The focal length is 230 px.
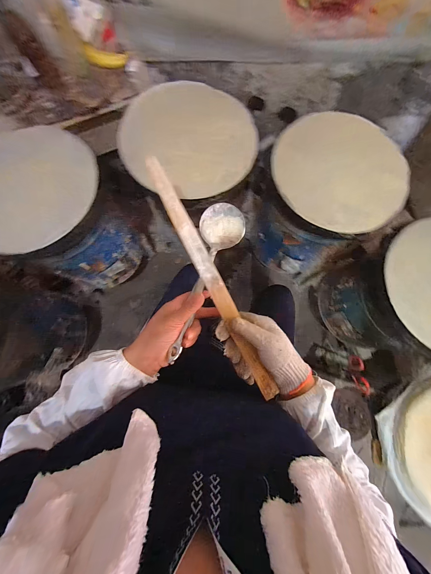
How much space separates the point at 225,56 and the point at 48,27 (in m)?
0.687

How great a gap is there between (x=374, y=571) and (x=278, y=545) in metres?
0.065

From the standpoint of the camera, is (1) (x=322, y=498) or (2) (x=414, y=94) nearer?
(1) (x=322, y=498)

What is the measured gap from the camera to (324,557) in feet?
0.530

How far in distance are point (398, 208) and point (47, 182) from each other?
43.01 inches

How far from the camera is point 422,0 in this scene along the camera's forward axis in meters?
0.819

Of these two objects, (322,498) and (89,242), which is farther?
(89,242)

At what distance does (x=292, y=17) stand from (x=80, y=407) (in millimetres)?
1393

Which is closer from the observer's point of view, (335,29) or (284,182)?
(284,182)

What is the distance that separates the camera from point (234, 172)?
0.650 m

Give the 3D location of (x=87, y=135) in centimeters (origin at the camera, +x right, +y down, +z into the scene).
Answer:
(-55.2, -65.4, 99.2)

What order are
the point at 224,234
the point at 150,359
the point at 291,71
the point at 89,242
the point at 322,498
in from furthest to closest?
1. the point at 291,71
2. the point at 89,242
3. the point at 224,234
4. the point at 150,359
5. the point at 322,498

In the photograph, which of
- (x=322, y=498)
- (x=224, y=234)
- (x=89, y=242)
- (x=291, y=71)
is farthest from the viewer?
(x=291, y=71)

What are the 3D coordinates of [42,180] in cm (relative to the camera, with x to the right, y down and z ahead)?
(-58.0, -35.8, 76.9)

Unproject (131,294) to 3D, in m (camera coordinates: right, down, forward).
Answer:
(-0.466, 0.040, 1.278)

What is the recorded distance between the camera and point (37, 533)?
141 mm

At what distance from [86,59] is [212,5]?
54.2cm

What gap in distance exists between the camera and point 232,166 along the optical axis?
650mm

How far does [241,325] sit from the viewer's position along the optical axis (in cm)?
33.9

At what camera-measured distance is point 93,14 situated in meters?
0.796

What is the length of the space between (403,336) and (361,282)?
189mm

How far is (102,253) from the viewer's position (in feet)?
2.649

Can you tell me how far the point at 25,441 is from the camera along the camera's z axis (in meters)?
0.293
